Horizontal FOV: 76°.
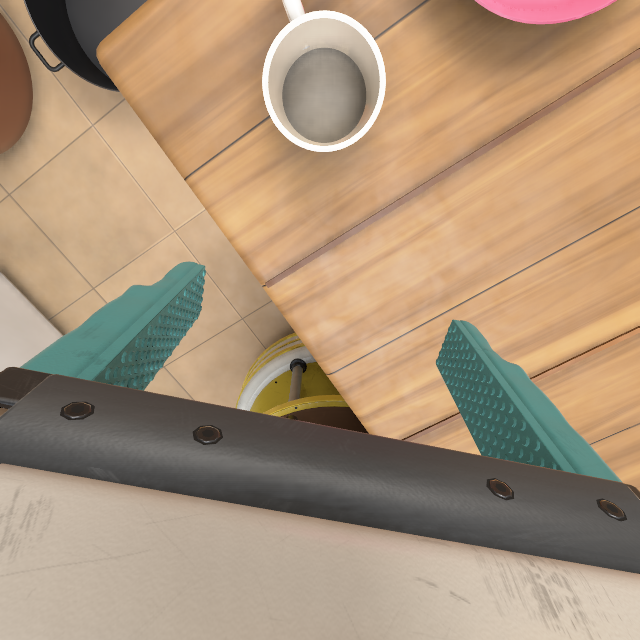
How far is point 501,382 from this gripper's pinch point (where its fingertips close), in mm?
79

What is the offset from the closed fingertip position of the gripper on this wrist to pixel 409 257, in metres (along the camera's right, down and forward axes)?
(0.090, -0.063, 0.239)

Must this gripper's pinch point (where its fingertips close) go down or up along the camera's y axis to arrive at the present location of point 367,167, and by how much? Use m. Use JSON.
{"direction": "up", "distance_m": 0.143}

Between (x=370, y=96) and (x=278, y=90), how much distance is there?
2.98 inches

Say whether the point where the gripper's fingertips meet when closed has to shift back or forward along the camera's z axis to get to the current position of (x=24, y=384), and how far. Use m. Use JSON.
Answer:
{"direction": "back", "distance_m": 0.104}

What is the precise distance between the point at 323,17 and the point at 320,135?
0.354ft

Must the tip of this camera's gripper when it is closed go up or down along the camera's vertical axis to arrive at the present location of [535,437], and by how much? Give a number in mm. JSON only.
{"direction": "down", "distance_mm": 33}

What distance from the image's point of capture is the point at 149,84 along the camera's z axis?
0.365m

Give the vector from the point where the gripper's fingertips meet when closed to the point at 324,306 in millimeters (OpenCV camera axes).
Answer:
(2, -13, 262)

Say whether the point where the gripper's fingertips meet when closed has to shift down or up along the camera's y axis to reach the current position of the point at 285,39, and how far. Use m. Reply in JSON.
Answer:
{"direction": "up", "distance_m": 0.191}

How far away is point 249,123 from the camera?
1.236ft

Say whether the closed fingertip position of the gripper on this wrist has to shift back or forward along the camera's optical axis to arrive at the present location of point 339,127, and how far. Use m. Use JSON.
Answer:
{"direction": "forward", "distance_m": 0.186}

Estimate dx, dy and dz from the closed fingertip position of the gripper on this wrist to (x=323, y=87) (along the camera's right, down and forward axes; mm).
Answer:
(0, -202, 173)

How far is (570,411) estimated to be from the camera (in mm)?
498

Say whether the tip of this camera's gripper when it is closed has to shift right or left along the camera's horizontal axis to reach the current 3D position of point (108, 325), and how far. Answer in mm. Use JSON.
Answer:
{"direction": "left", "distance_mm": 60}

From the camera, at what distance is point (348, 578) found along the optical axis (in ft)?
0.161

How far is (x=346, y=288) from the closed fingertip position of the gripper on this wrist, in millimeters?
256

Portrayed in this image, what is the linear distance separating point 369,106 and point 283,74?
7.8cm

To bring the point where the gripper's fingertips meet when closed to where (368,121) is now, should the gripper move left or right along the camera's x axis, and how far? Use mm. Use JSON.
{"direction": "right", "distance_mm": 32}

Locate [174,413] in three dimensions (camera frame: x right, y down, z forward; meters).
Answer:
(-0.025, 0.016, 0.070)
